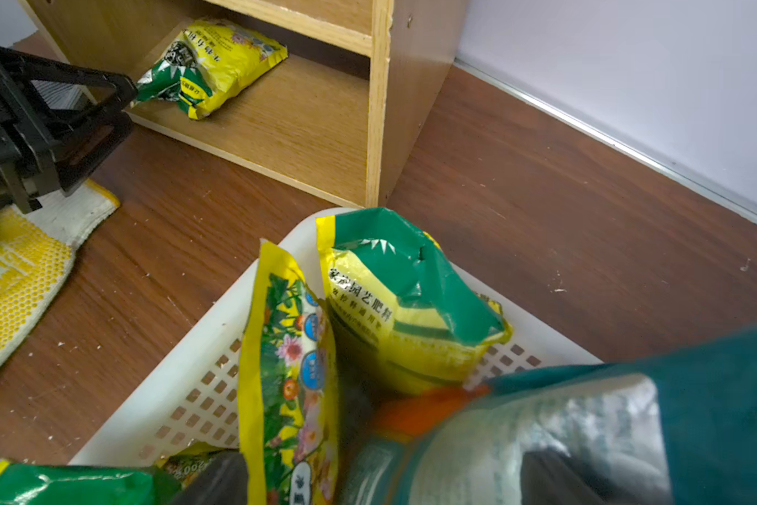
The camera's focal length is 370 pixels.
How far should you strafe to line up with the white perforated basket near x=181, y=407 (inches)? Return JSON. Positive means right.

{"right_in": -3.9}

What's the approach distance from the fingertips to the white perforated basket (inches)? Return JSON.

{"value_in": 3.2}

